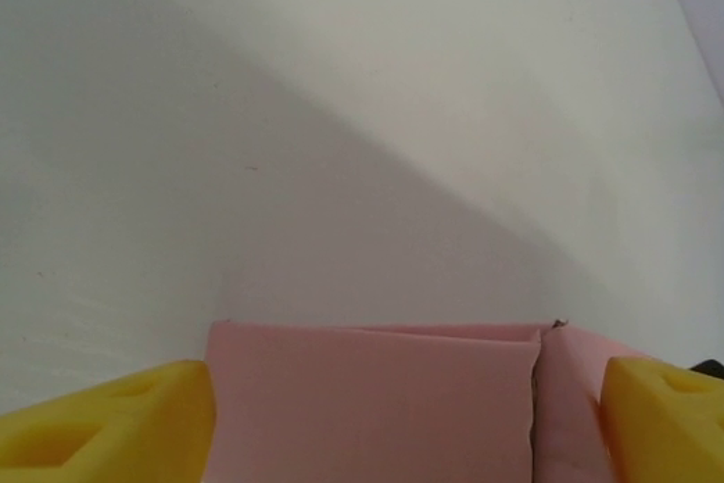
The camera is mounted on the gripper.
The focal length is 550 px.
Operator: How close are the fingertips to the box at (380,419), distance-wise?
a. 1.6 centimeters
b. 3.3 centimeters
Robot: a
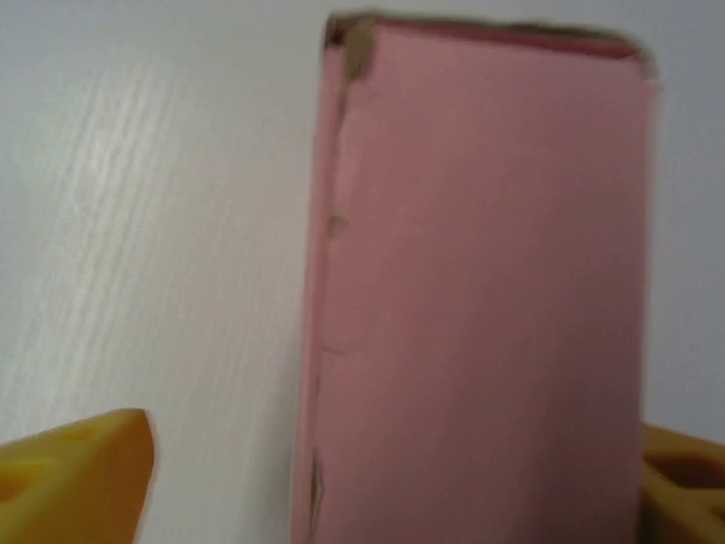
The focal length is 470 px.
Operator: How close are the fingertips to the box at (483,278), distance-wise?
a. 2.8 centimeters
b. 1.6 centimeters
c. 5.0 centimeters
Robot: c
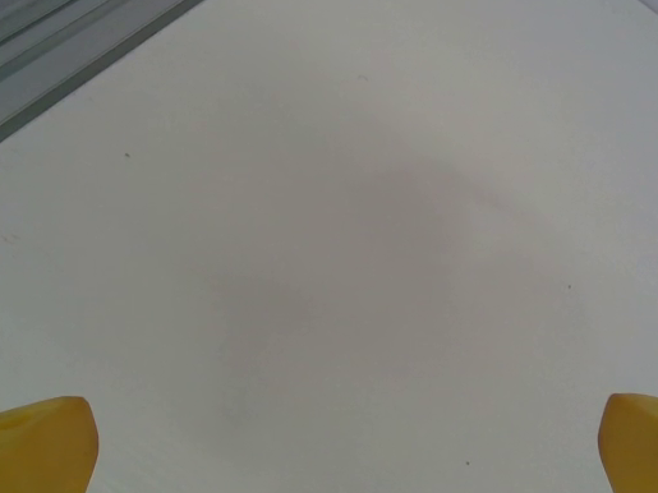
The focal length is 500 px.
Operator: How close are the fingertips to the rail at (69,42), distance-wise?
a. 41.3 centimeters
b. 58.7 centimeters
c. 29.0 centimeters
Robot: c
